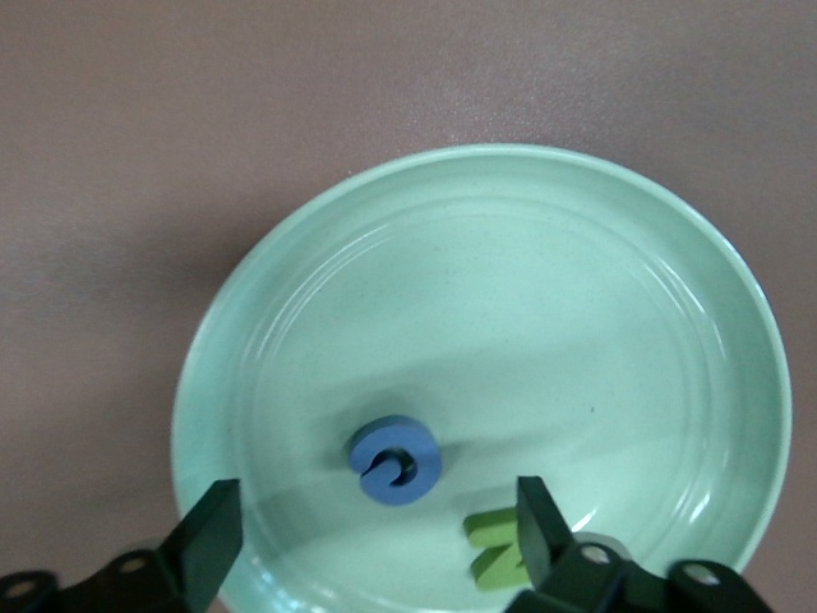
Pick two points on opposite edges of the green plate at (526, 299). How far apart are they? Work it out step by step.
Physical size ≈ 18.9 cm
Edge pixels: (182, 381), (787, 374)
Size in the image = √((787 - 182)² + (381 - 374)²) = 605 px
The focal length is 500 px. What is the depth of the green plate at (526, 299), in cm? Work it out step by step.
Distance from the camera = focal length · physical size / size in the image = 500 · 18.9 / 605 = 15.6 cm
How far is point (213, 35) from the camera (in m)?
0.15
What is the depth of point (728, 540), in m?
0.17
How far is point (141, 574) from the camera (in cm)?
10.2
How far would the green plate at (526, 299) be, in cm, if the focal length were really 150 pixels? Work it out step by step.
Distance from the camera = focal length · physical size / size in the image = 150 · 18.9 / 605 = 4.7 cm
